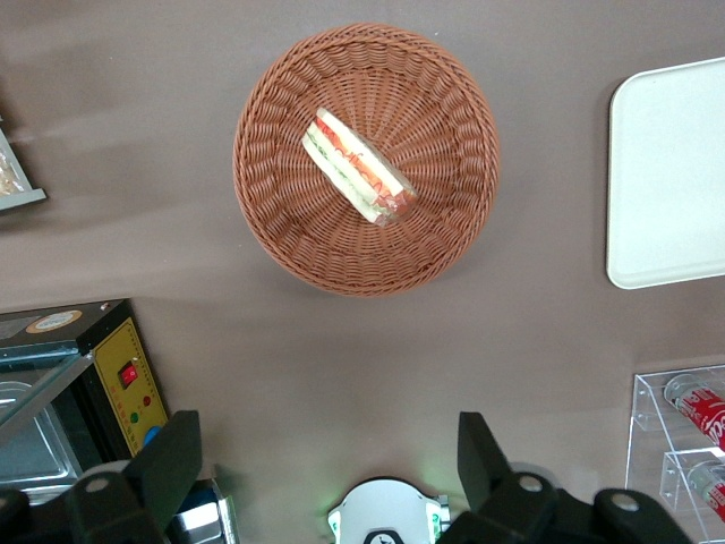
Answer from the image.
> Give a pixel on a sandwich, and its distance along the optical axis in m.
(357, 170), 0.44 m
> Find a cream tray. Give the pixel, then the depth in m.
(670, 170), 0.53 m
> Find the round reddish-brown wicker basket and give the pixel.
(273, 217)
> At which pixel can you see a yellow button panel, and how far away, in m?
(125, 374), 0.56 m
